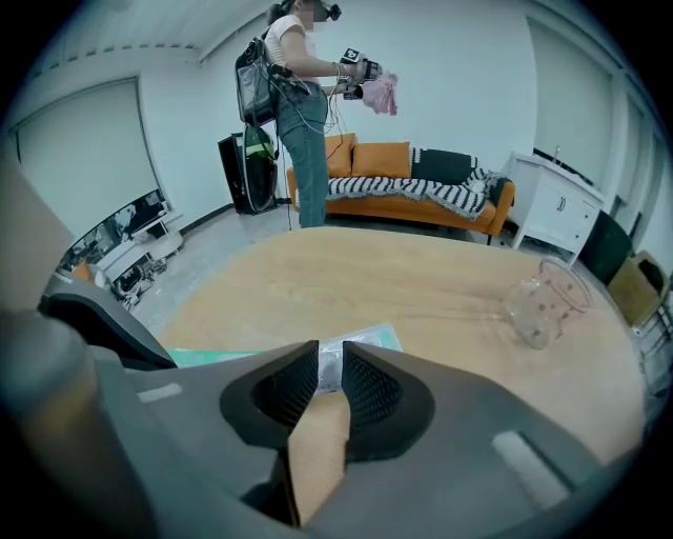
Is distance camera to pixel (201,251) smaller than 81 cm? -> no
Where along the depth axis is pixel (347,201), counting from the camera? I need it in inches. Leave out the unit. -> 44.9
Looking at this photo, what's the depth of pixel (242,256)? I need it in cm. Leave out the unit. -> 32.2
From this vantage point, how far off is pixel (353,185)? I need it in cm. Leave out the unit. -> 110.2
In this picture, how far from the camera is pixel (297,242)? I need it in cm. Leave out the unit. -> 34.1
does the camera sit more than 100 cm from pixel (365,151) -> yes
